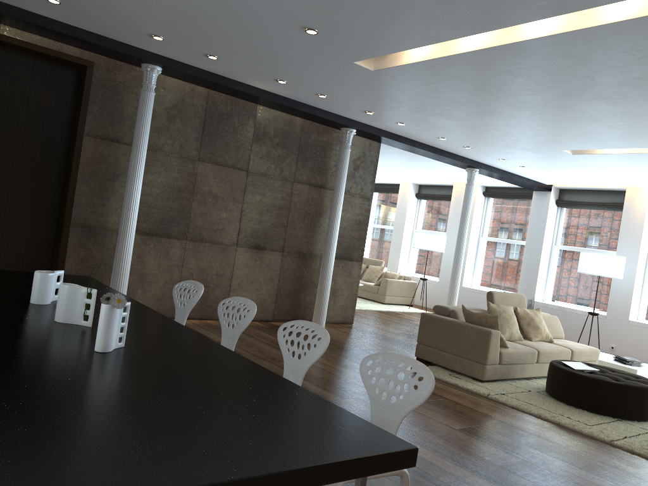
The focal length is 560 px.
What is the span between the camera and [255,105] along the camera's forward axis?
741 cm

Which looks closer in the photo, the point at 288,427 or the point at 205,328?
the point at 288,427

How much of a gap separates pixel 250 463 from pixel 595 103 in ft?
17.6

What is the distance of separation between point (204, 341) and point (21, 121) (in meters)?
4.60

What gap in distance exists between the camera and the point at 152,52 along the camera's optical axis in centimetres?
608

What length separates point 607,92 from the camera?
5.12 m

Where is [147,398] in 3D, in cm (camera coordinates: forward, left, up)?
(171, 54, -48)

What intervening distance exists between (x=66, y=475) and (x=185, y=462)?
261 mm

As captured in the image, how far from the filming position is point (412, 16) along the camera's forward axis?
13.5ft

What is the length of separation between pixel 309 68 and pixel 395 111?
1671 mm

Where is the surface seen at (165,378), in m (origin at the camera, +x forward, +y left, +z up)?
(1.95, 0.55, -0.47)

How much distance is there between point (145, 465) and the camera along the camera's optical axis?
1268mm

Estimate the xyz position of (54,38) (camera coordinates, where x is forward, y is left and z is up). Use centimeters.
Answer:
(574, 276, 210)

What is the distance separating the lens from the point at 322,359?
6008 mm

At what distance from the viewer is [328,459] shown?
146 centimetres

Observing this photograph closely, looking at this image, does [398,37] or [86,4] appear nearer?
[398,37]

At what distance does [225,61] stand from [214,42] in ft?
1.91

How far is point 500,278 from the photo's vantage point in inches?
485

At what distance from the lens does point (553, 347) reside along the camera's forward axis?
273 inches

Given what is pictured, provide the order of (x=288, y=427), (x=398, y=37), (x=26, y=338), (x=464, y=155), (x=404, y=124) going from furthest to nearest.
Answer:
(x=464, y=155)
(x=404, y=124)
(x=398, y=37)
(x=26, y=338)
(x=288, y=427)

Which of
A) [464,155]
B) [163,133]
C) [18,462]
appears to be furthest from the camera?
[464,155]

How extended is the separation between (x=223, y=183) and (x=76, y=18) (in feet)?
8.44

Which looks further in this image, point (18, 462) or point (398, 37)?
point (398, 37)
